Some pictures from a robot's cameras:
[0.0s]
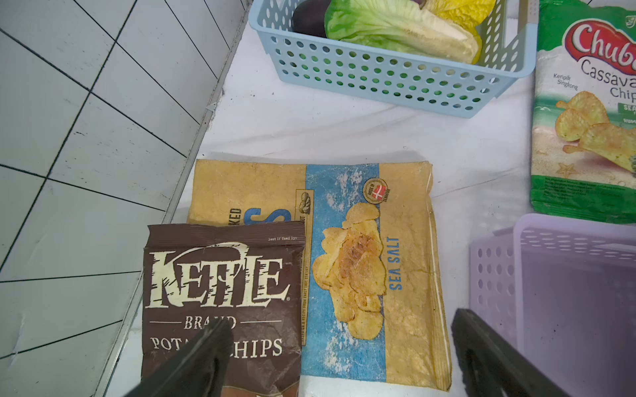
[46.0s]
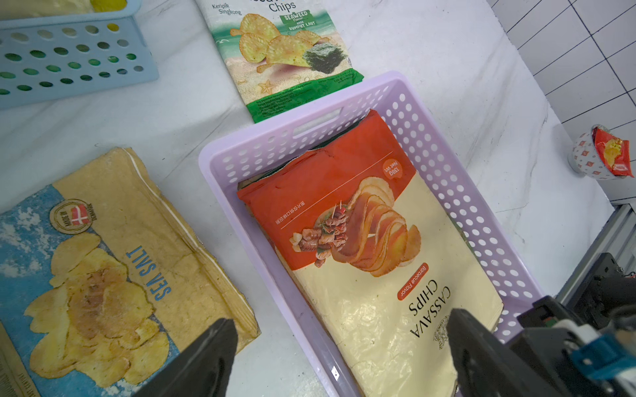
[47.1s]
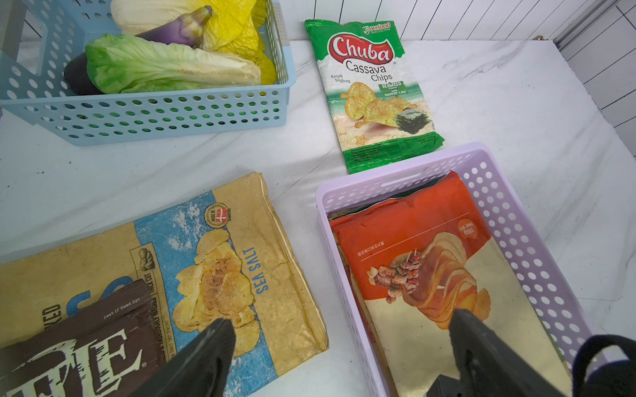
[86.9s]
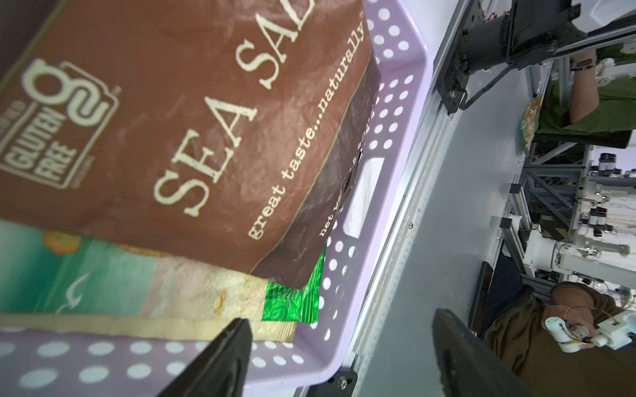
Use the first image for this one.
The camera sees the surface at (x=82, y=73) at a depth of 229 mm.
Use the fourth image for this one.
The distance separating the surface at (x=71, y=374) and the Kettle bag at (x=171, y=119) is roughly 104 mm.
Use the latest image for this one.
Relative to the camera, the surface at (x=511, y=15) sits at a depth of 316 mm.
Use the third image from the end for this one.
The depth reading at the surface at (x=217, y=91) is 277 mm.
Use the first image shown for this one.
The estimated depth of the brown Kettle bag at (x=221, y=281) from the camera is 215 mm.
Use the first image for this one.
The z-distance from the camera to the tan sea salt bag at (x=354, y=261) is 237 mm.
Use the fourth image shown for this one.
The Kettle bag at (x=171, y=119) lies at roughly 90 mm from the camera.
